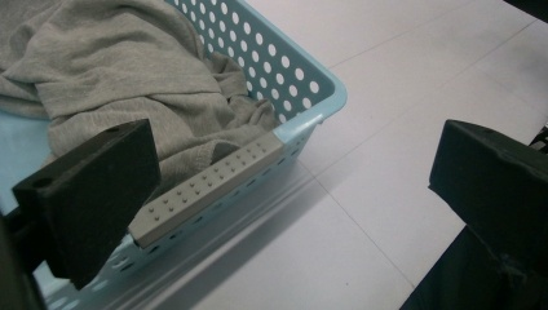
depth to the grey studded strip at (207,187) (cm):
12.2
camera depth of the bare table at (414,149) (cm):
27.1
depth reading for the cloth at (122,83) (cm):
18.4
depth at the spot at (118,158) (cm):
7.1
